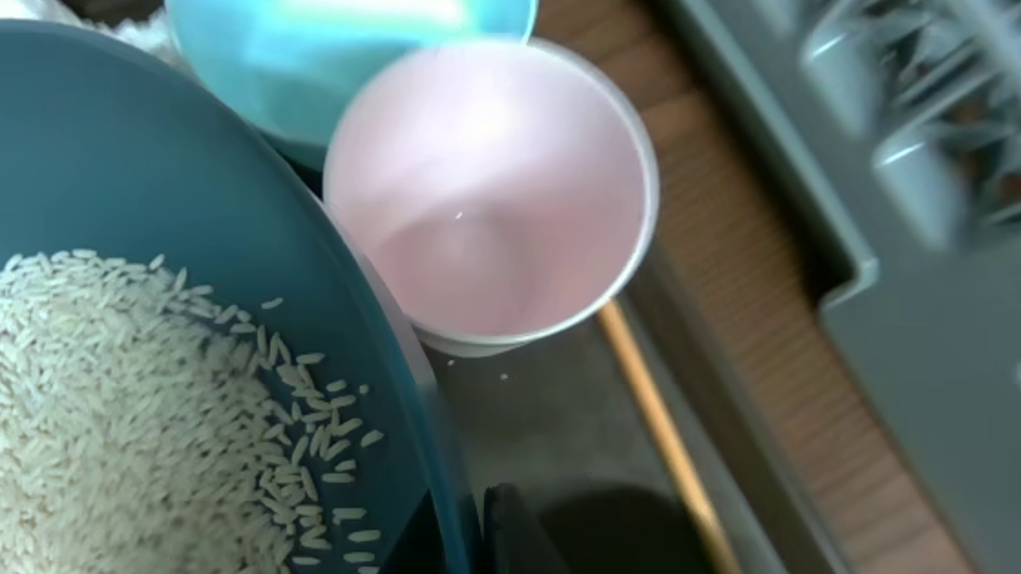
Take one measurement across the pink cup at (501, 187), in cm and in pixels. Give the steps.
True span: about 7.5 cm
Edge pixels: (407, 57), (591, 313)
Span in pixels = sqrt((591 - 407)^2 + (313 - 57)^2) = 315 px
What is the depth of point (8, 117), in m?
0.12
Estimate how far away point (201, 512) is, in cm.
12.8
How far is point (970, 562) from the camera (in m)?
0.20
